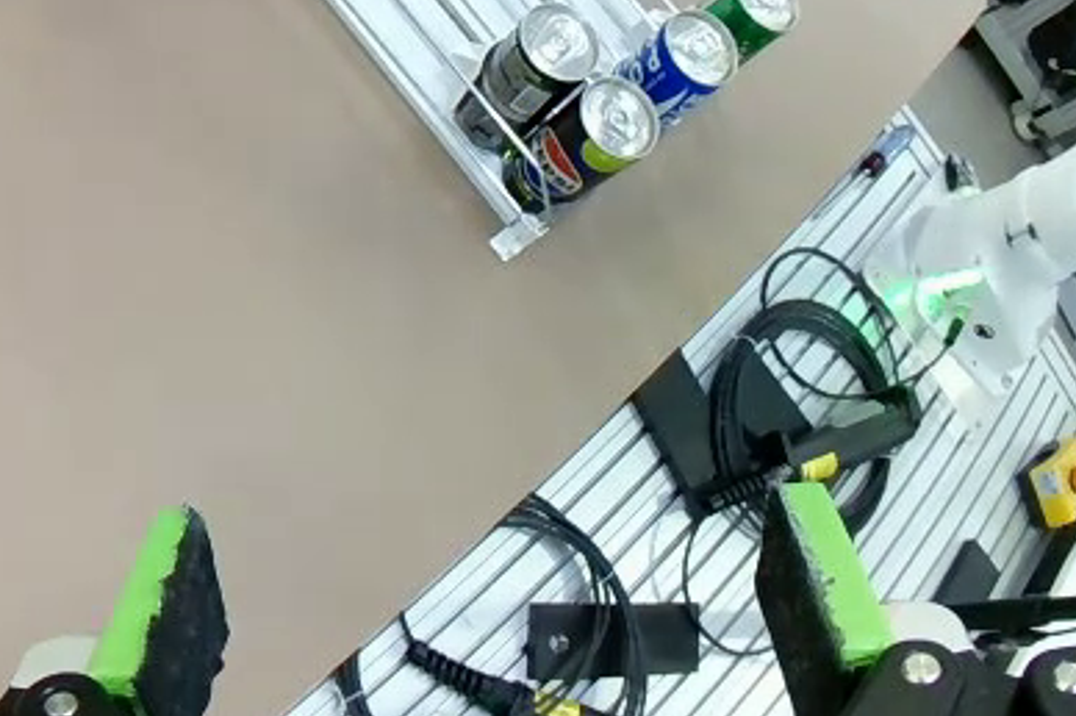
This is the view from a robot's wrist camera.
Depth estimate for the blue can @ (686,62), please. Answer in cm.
57.7 centimeters
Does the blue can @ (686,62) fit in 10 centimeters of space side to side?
yes
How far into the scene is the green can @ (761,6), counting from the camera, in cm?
61.1 centimeters
